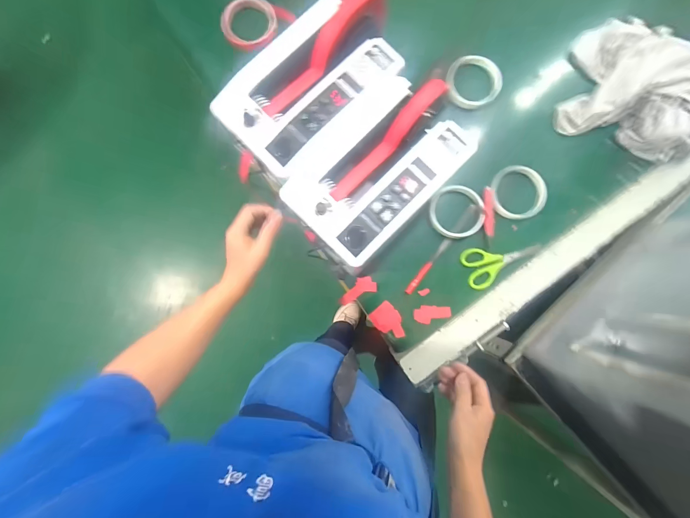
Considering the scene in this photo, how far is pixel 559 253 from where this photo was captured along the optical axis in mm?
486

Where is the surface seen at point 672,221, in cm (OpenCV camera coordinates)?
(52.2, -6.0, 48.6)

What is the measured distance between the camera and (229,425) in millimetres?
340

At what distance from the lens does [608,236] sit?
480 millimetres

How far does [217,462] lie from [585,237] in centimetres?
57.1

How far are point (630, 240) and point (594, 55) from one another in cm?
31.3

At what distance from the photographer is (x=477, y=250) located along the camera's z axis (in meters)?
0.490

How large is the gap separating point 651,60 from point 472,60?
0.816ft

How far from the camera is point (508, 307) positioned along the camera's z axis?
0.482 m

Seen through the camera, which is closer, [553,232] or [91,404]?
[91,404]

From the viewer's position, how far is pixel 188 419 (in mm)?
761

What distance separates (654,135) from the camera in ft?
1.473

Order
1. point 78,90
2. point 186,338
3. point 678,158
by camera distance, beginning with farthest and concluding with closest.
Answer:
point 78,90 > point 678,158 > point 186,338

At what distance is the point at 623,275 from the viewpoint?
44.6 cm

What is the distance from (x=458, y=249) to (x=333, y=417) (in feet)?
1.022

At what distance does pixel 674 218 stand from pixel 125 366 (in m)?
0.797

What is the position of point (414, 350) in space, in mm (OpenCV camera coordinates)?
(110, 144, 480)

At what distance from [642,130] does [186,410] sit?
1.065 metres

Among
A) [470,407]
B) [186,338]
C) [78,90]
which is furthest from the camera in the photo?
[78,90]

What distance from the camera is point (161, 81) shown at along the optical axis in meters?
1.535

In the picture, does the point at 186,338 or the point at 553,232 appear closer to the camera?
the point at 186,338

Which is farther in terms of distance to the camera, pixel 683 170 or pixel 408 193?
pixel 683 170

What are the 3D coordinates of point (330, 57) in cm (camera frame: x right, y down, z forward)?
(-1.7, -24.6, 37.2)
